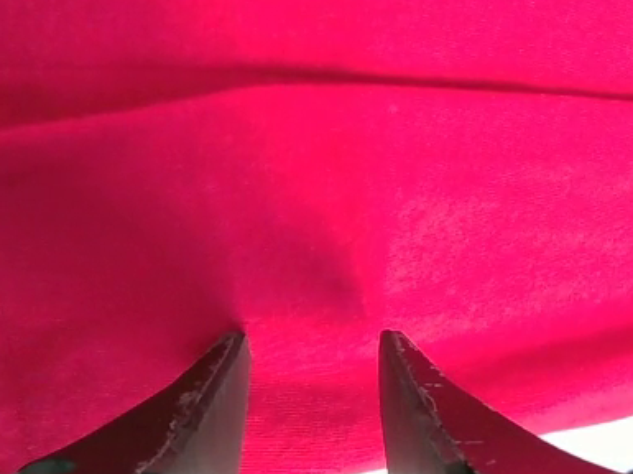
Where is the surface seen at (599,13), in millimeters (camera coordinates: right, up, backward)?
(63, 50, -145)

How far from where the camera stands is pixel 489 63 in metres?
0.141

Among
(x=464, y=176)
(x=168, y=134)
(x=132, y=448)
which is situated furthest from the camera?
(x=464, y=176)

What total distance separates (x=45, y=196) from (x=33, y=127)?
13mm

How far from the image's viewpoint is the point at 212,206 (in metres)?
0.131

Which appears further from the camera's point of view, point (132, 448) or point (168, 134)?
point (168, 134)

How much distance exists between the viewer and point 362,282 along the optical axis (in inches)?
5.84

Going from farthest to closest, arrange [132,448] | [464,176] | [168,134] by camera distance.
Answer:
[464,176] > [168,134] > [132,448]

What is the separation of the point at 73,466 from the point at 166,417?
21mm

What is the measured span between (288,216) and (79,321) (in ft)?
0.158

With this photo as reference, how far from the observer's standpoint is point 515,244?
158mm

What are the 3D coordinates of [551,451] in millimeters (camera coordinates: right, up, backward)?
(30, -27, -80)

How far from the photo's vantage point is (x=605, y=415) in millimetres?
194

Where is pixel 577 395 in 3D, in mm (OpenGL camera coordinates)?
(76, -46, -185)

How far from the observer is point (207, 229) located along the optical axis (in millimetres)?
133

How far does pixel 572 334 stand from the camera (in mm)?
182

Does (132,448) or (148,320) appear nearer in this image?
(132,448)

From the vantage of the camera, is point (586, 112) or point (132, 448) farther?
point (586, 112)

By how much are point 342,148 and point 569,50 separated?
58 mm

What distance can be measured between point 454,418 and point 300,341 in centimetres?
6.3

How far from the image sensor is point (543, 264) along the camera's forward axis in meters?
0.164

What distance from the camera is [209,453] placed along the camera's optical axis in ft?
0.314

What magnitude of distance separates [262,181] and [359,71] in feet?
0.097
